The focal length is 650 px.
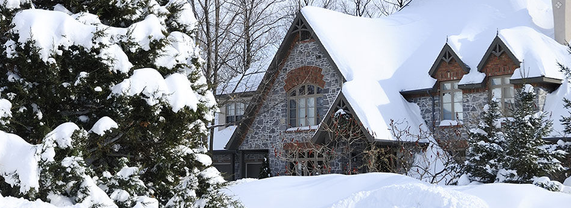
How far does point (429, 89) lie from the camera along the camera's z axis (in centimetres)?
2031

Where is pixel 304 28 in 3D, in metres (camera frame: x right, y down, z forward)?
(0.64, -2.54, 21.97)

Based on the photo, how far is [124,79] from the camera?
828 centimetres

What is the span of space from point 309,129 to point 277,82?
7.27 feet

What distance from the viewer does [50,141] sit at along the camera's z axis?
24.4 feet

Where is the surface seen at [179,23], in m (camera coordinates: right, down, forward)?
(-1.59, -1.20, 9.78)

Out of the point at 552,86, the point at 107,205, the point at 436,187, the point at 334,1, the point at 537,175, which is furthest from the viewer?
the point at 334,1

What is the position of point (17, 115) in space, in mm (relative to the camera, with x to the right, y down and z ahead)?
(-3268, 140, 7964)

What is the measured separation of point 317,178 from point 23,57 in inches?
265

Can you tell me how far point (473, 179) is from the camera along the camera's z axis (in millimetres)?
13817

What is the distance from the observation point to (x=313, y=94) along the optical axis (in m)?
21.6

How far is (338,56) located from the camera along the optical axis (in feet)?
68.7

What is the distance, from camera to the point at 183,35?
9.50m

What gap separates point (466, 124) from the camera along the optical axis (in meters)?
19.7

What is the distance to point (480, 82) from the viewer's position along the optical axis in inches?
758

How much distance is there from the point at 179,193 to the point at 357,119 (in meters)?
11.0

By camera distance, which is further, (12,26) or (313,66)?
(313,66)

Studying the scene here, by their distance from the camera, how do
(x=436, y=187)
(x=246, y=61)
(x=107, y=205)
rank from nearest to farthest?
(x=107, y=205) → (x=436, y=187) → (x=246, y=61)

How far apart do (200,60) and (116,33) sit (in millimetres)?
1527

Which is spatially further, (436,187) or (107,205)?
(436,187)

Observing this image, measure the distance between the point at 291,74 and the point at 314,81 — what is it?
928 mm

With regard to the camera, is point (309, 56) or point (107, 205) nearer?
point (107, 205)

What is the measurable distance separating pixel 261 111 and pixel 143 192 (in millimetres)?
14305
